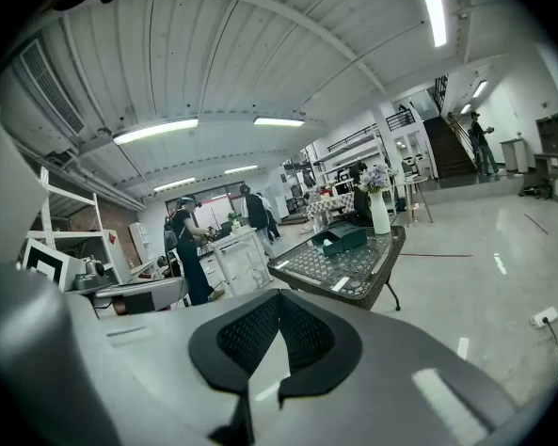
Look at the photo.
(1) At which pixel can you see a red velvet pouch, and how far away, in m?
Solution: This image doesn't seem to have a red velvet pouch in it.
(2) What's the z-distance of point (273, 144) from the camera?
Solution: 4.24 m
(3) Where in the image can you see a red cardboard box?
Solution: I'd need a view that shows the red cardboard box, and this one doesn't.
